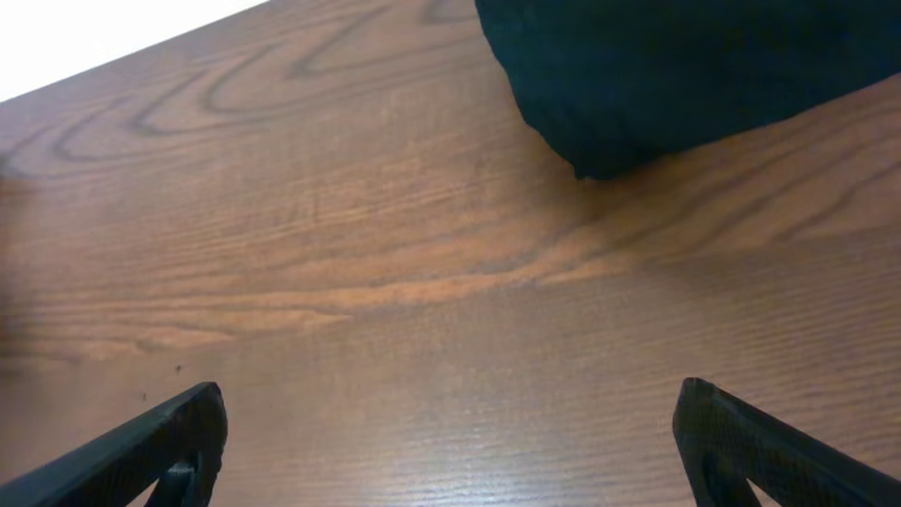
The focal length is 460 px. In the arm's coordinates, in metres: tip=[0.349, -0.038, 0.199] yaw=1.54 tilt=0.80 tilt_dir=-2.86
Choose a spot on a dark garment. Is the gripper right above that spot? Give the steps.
Dark garment: at (649, 76)
Where the gripper would land: (546, 411)
Error right in the image: about 0.081 m
Error up in the image: about 0.205 m
Image right, in the arm's axes = (cos(yaw), sin(yaw)) = (cos(1.54), sin(1.54)) = (0.031, 1.000)
Image up, in the arm's axes = (-sin(yaw), cos(yaw)) = (-1.000, 0.031)
Move = error right * image right + error up * image up = 0.081 * (0.031, 1.000) + 0.205 * (-1.000, 0.031) = (-0.202, 0.087) m
Goal = tip + move = (0.349, -0.038) + (-0.202, 0.087) = (0.147, 0.049) m
Distance to move = sqrt((-0.202)^2 + 0.087^2) = 0.220 m
Lined up (within 0.02 m)? 0.220 >= 0.02, so no
